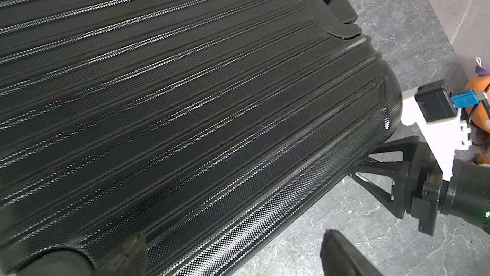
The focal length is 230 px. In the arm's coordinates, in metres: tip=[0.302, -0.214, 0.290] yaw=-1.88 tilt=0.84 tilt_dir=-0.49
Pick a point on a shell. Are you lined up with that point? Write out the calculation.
Shell: pixel (155, 78)
Going straight down, the gripper lands at: (215, 236)
Error right in the image ≈ -0.048 m
Error up in the image ≈ 0.098 m
Image right, in the arm's axes = (cos(yaw), sin(yaw)) = (cos(-1.88), sin(-1.88)) = (-0.304, -0.953)
Image up, in the arm's axes = (-sin(yaw), cos(yaw)) = (0.953, -0.304)
Move = error right * image right + error up * image up = -0.048 * (-0.304, -0.953) + 0.098 * (0.953, -0.304) = (0.108, 0.016) m
Target = tip + move = (0.302, -0.214) + (0.108, 0.016) = (0.410, -0.198) m
Length of the move = sqrt(0.108^2 + 0.016^2) = 0.109 m
Lined up (within 0.02 m)? 0.109 >= 0.02, so no
